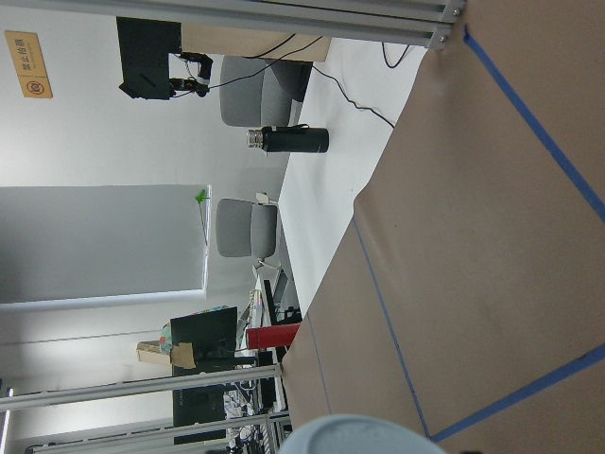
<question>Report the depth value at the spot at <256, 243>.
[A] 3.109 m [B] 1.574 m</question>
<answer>A</answer>
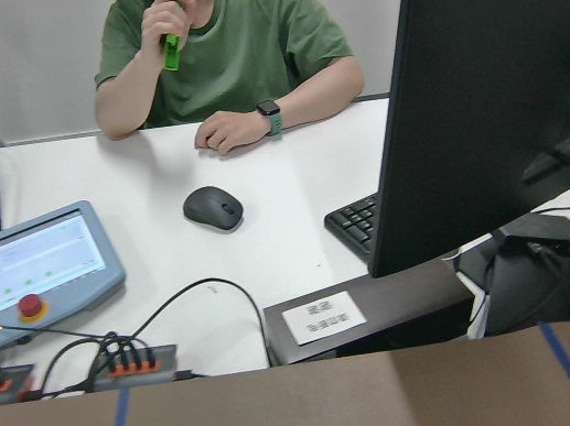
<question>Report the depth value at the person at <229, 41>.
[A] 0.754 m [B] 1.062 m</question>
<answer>B</answer>
